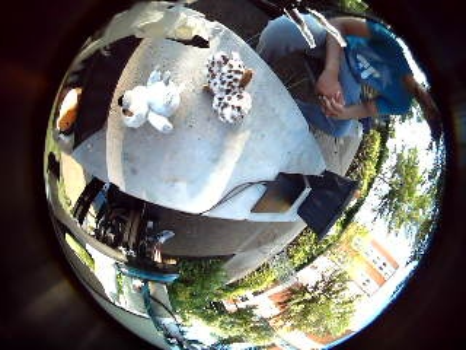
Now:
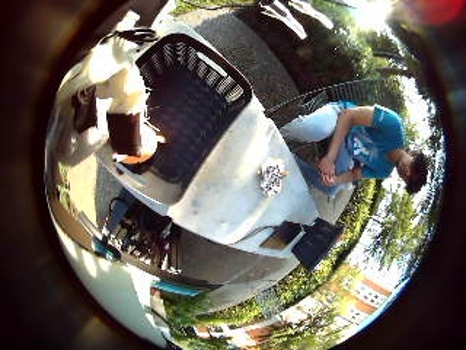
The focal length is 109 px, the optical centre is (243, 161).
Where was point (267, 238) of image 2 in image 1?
[258, 199]
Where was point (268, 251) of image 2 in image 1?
[266, 216]
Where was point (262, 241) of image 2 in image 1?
[253, 204]
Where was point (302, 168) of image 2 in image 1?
[299, 105]
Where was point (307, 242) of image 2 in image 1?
[316, 201]
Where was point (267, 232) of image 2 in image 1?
[255, 191]
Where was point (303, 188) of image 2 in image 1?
[300, 123]
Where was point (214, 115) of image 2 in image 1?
out of view
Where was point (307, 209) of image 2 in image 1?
[312, 157]
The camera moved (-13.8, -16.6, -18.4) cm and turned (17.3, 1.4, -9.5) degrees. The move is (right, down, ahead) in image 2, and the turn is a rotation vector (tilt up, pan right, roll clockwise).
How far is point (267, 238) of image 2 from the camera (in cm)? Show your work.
Match in image 1: (258, 199)
Lens distortion: too large to triangulate
Depth ≈ 61.5 cm
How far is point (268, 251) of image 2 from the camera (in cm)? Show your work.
Match in image 1: (266, 216)
Lens distortion: too large to triangulate
Depth ≈ 68.3 cm
